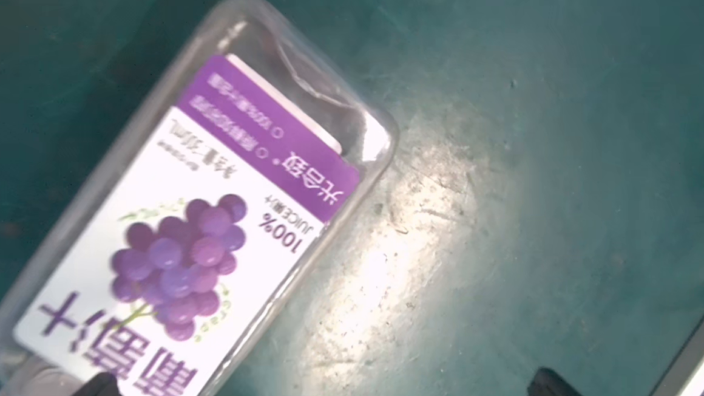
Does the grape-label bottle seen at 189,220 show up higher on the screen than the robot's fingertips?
yes
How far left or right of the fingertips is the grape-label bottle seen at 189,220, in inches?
1.4 in to the left
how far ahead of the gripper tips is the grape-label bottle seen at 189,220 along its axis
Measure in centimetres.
roughly 3.2 cm
